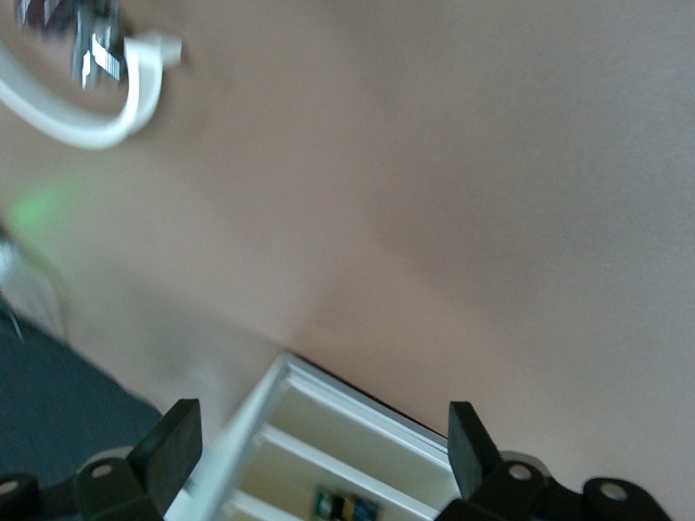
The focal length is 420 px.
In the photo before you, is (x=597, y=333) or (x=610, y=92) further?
(x=597, y=333)

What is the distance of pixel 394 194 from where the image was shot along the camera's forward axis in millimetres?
300

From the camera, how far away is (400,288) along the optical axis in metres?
0.36

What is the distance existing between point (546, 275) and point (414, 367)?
0.18m

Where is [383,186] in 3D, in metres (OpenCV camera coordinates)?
(0.023, -0.056, 0.298)

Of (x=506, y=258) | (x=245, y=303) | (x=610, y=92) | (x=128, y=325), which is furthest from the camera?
(x=128, y=325)

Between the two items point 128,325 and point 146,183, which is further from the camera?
point 128,325

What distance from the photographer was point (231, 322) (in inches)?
18.90

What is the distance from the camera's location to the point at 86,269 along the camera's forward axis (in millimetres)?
500

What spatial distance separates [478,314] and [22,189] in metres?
0.47

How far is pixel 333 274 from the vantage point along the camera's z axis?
0.38m

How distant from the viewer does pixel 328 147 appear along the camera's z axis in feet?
0.95

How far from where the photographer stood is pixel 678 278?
276mm

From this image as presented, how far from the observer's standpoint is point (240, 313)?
1.518ft

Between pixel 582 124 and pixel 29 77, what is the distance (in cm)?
40.1

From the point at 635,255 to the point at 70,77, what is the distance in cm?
42.6

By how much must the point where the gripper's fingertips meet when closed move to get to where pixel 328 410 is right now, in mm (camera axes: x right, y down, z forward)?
(-16, 110, 332)

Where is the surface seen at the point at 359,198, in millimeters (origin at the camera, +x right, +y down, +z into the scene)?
(7, -49, 311)

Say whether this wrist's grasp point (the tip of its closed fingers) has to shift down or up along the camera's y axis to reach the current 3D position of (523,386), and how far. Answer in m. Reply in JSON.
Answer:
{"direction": "down", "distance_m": 0.054}

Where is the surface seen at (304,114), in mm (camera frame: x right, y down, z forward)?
(-31, -100, 279)

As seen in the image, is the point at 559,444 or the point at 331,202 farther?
the point at 559,444

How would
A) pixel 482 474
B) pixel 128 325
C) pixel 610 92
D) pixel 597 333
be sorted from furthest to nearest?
pixel 128 325 → pixel 597 333 → pixel 610 92 → pixel 482 474

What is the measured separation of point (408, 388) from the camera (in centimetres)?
46.2

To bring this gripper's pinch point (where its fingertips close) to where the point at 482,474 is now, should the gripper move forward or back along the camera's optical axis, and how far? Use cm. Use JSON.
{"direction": "back", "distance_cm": 5.1}

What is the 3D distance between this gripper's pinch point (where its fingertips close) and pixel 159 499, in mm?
63

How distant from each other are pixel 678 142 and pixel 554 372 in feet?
0.72

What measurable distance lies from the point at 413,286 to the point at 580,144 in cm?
16.5
